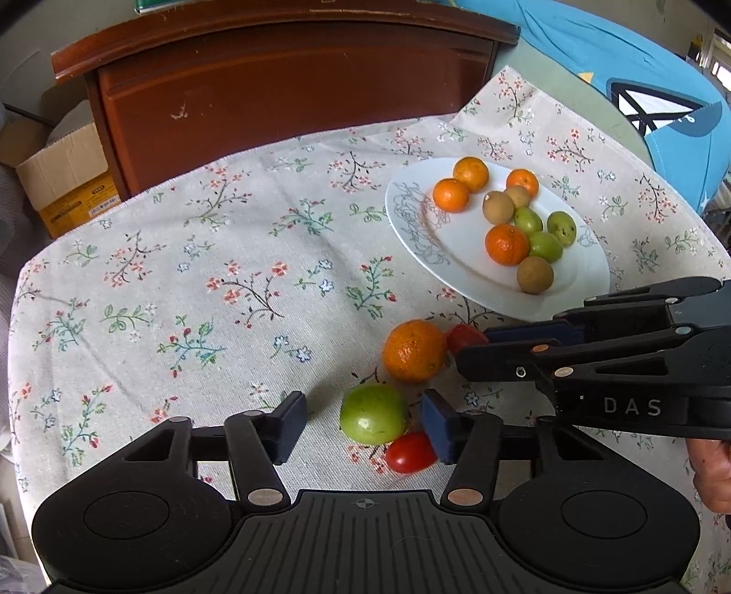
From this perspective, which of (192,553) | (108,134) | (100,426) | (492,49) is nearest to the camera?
(192,553)

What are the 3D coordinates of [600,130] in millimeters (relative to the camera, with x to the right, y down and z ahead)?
(255, -202, 267)

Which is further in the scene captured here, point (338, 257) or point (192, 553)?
point (338, 257)

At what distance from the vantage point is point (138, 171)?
231mm

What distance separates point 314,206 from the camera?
10.26 inches

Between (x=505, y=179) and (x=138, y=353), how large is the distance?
34.8cm

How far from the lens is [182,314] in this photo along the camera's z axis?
192 mm

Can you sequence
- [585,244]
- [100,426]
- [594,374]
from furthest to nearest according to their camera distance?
[585,244] → [100,426] → [594,374]

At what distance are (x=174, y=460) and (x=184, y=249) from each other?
19.7 centimetres

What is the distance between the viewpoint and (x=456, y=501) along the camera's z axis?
5.9 centimetres

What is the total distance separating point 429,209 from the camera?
267 mm

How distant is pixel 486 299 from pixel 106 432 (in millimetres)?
240

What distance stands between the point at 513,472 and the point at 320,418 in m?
0.105

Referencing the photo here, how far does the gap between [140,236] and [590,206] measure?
456mm

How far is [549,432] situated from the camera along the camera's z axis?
0.276 ft

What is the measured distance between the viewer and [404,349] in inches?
6.55

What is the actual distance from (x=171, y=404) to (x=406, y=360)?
0.128 meters

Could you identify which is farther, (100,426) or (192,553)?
(100,426)

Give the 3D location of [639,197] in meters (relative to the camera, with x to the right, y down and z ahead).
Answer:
(0.299, -0.129, 0.268)

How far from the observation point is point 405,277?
0.227 metres

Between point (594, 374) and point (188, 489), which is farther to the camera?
point (594, 374)

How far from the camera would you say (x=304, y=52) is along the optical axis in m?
0.230

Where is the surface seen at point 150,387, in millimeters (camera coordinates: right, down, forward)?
(-122, 40, 162)
